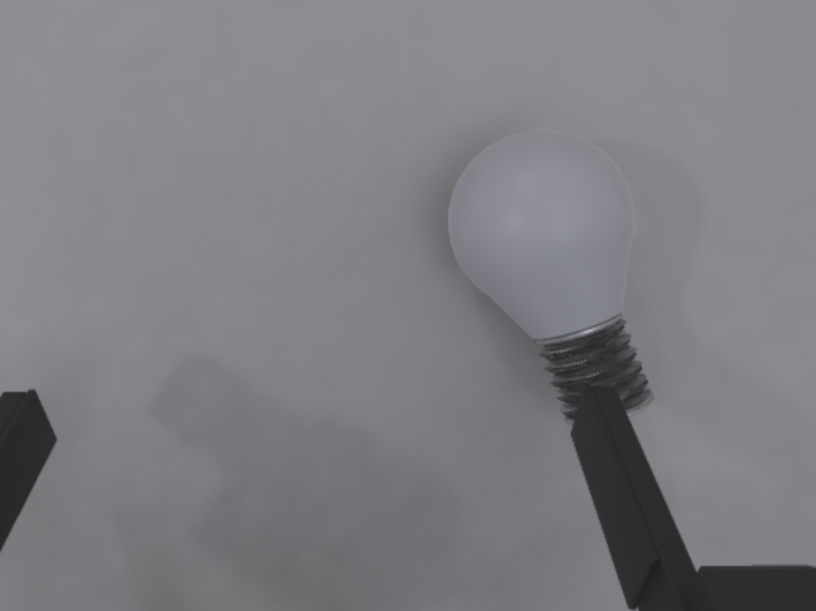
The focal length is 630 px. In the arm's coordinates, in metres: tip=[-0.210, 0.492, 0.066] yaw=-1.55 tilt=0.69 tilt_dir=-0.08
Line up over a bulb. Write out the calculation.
Bulb: pixel (555, 255)
Spot straight below the gripper: (314, 394)
Gap right in the picture: about 0.039 m
Gap up in the picture: about 0.025 m
Picture right, in the arm's axes = (cos(yaw), sin(yaw)) = (cos(-1.55), sin(-1.55)) = (0.021, -1.000)
Picture up, in the arm's axes = (-sin(yaw), cos(yaw)) = (1.000, 0.021)
Move = gap right * picture right + gap up * picture up = 0.039 * (0.021, -1.000) + 0.025 * (1.000, 0.021) = (0.026, -0.038) m
Goal = tip + move = (-0.210, 0.492) + (0.026, -0.038) = (-0.184, 0.454) m
Length of the move = sqrt(0.026^2 + (-0.038)^2) = 0.046 m
Lined up before moving (within 0.02 m)? 0.046 >= 0.02, so no
